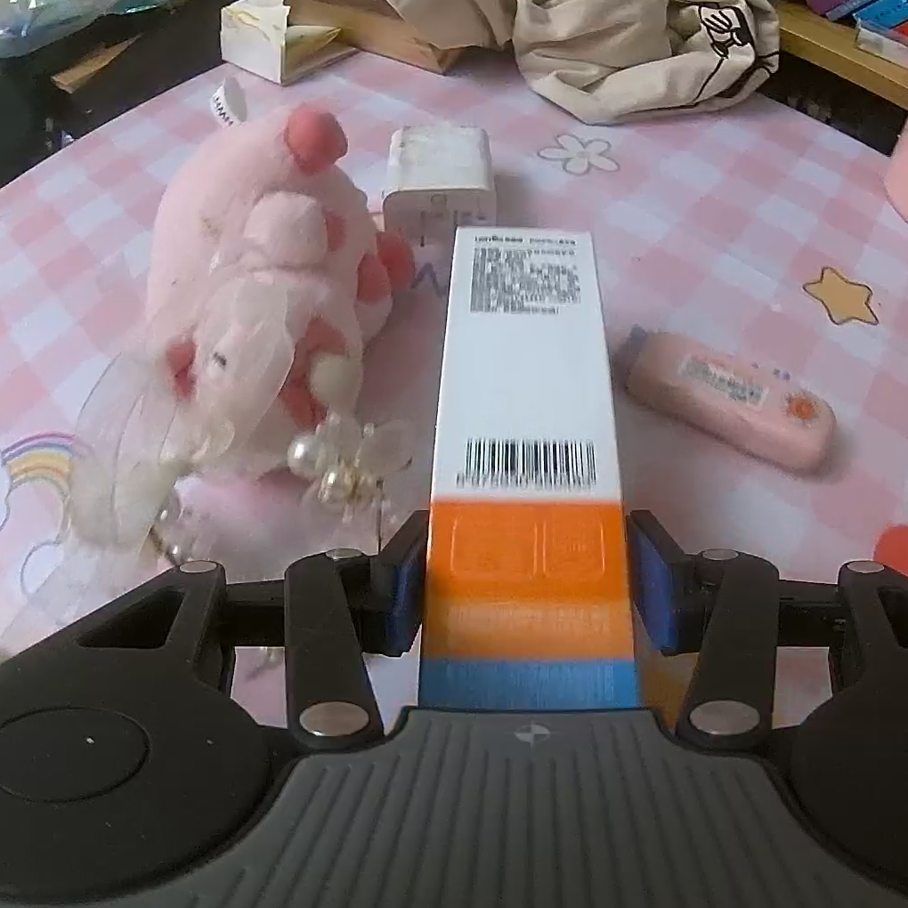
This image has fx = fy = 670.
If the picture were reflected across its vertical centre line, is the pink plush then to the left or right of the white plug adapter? right
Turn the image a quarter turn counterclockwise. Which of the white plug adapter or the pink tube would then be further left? the white plug adapter
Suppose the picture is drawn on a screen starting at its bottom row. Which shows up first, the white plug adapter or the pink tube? the pink tube
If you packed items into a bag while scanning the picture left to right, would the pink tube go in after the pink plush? yes
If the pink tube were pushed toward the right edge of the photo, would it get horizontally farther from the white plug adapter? yes
